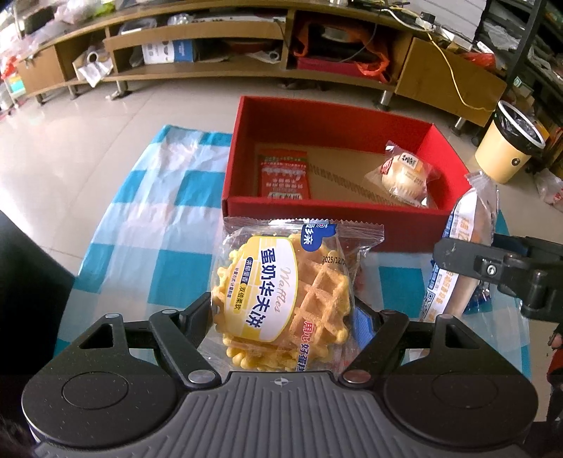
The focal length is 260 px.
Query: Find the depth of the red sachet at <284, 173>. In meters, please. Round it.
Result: approximately 0.30 m
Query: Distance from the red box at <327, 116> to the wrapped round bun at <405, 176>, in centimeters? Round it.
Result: approximately 13 cm
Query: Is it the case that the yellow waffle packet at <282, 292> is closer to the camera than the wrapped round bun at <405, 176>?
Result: yep
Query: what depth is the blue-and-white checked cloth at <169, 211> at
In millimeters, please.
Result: approximately 270 mm
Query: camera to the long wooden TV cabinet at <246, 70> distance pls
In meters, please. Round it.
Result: approximately 0.77 m
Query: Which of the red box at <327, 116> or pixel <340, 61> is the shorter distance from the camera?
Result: the red box at <327, 116>
